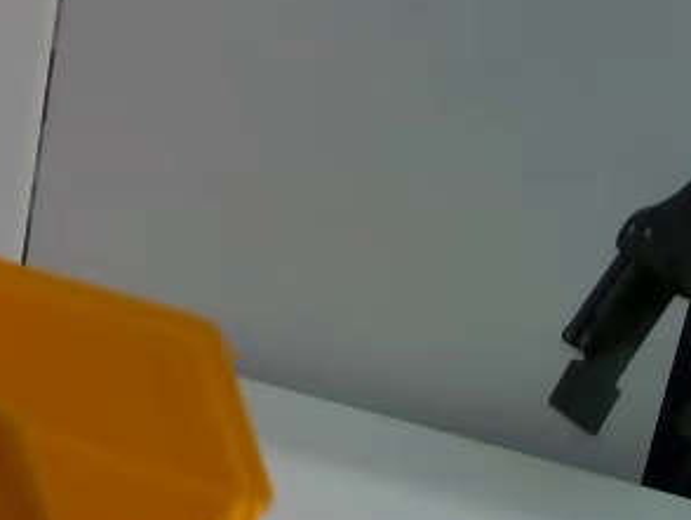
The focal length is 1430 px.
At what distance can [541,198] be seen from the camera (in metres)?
0.847

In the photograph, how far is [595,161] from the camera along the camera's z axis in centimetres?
83.8

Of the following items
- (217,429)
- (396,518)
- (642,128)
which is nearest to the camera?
(217,429)

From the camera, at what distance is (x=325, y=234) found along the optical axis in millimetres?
878

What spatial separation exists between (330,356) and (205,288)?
3.53 inches

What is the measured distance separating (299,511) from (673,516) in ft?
0.733

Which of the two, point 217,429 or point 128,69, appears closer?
point 217,429

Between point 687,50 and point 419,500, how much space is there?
0.301 m

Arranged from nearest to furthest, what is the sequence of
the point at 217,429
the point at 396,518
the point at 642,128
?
1. the point at 217,429
2. the point at 396,518
3. the point at 642,128

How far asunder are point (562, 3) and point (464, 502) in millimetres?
294

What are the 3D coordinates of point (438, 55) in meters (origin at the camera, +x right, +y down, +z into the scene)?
(0.054, -0.120, 0.847)

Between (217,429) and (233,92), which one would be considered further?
(233,92)

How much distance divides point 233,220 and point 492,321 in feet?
0.562

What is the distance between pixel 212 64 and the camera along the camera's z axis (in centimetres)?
87.6

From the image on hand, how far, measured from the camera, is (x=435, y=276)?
2.846 feet

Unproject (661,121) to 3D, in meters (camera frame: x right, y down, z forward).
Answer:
(0.181, -0.079, 0.828)

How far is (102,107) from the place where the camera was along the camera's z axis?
0.895 meters

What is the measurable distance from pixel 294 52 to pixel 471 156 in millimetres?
123

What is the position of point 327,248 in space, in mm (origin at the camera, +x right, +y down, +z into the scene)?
(-11, -7, 879)

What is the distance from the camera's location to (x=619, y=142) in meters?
0.834

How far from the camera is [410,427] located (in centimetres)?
83.4

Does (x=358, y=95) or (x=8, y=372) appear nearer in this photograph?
(x=8, y=372)

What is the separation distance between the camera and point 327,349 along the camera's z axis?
2.918 ft
